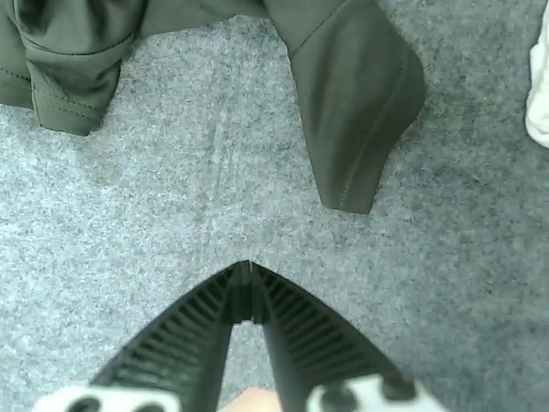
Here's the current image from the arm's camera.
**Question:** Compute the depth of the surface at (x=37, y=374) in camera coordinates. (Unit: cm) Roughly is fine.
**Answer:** 26 centimeters

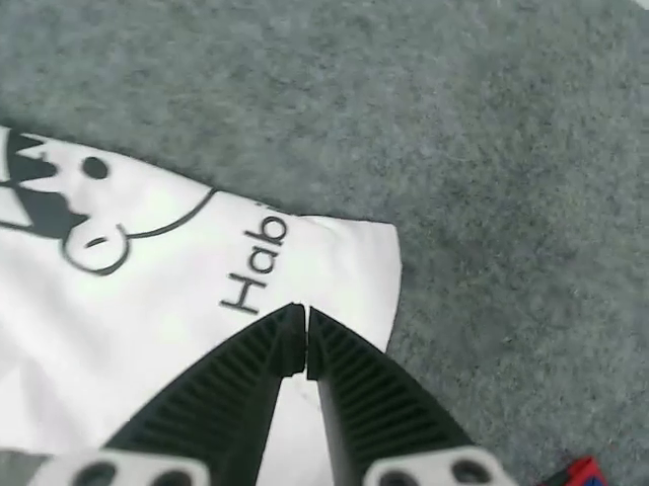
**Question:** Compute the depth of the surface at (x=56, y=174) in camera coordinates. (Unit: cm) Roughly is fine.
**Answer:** 20 centimeters

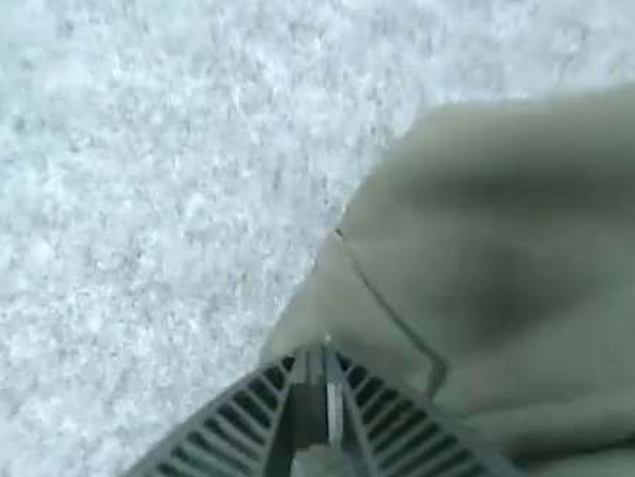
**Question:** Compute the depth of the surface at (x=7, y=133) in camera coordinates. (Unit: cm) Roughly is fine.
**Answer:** 19 centimeters

